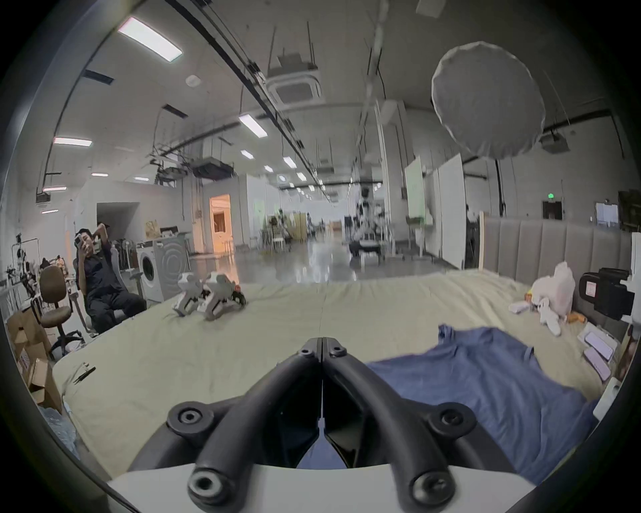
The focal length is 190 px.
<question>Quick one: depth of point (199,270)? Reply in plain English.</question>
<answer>Point (199,270) has a depth from the camera of 4.11 metres.</answer>
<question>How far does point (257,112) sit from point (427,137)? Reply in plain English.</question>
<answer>Point (427,137) and point (257,112) sit about 5.79 metres from each other.</answer>
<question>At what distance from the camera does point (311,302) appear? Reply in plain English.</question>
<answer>The distance from the camera to point (311,302) is 0.82 metres.</answer>
